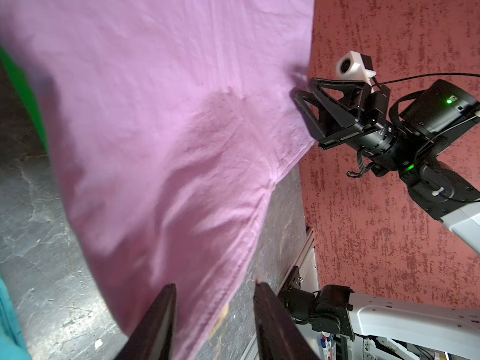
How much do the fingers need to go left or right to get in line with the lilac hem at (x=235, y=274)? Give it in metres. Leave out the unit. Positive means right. 0.010
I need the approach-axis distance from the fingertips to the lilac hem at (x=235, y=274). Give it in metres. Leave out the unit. 0.014
